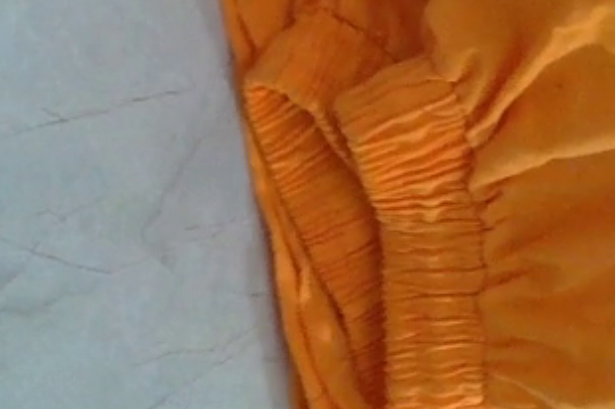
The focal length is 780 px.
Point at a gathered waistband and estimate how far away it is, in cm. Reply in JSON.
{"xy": [411, 239], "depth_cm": 27.1}
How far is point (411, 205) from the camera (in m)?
0.267
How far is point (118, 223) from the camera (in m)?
0.249
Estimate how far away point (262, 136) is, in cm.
29.8
